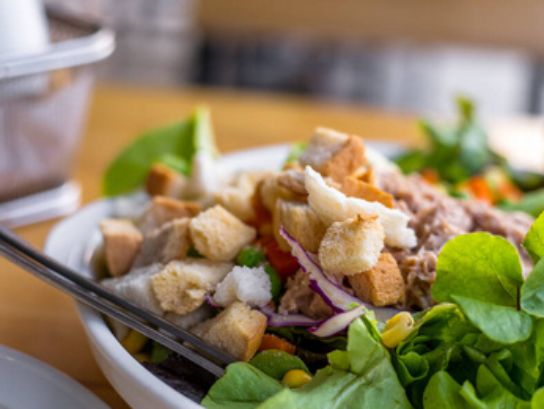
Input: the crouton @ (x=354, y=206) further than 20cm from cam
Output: yes
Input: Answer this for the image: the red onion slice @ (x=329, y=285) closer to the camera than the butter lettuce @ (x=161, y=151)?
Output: yes
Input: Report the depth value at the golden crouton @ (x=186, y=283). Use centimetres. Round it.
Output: 40
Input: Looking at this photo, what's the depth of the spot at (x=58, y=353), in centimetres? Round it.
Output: 44
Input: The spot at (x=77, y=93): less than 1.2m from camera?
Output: yes
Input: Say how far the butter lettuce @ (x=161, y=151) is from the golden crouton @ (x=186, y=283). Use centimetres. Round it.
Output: 16
